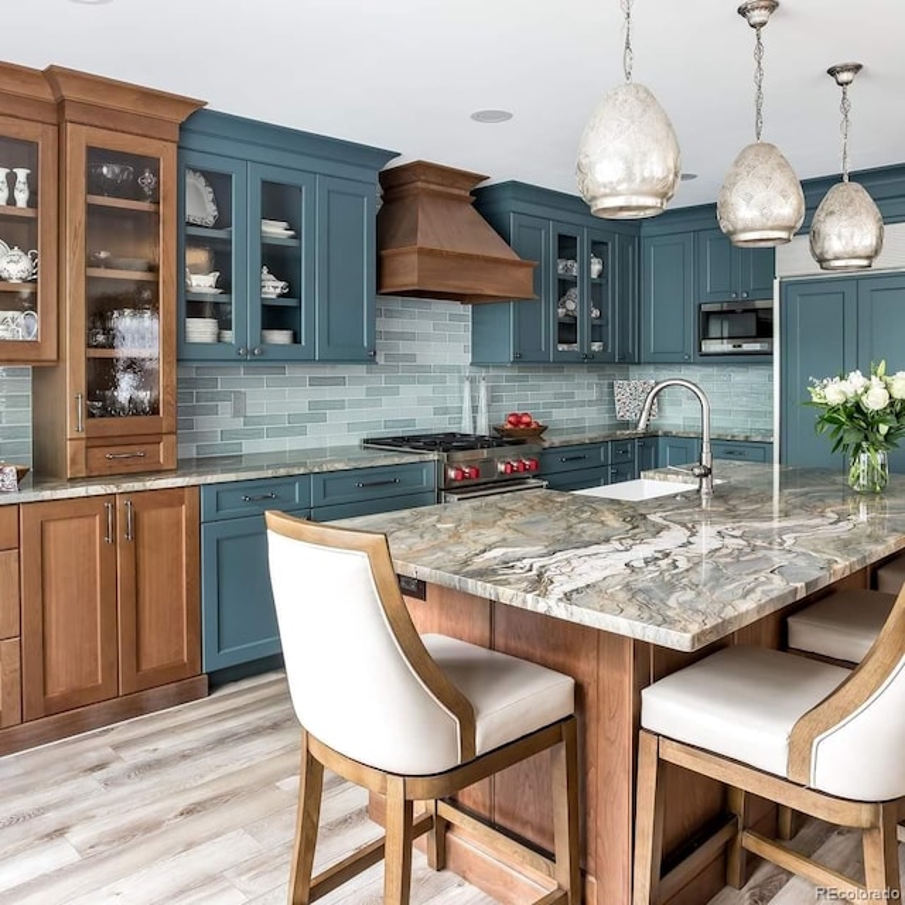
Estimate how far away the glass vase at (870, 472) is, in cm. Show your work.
Edge pixels: (866, 444), (866, 493)
Actual span ≈ 17.6 cm
Span in pixels = 493 - 444 = 49 px
Focal length ≈ 870 px
Depth = focal length * actual span / span in pixels = 870 * 17.6 / 49 = 312.5 cm
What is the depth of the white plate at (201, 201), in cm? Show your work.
Edge pixels: (200, 172), (200, 226)
Actual span ≈ 23.4 cm
Span in pixels = 226 - 172 = 54 px
Depth = focal length * actual span / span in pixels = 870 * 23.4 / 54 = 377.0 cm
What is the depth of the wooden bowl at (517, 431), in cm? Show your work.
Edge pixels: (493, 429), (547, 429)
Actual span ≈ 32.5 cm
Span in pixels = 547 - 493 = 54 px
Depth = focal length * actual span / span in pixels = 870 * 32.5 / 54 = 523.6 cm
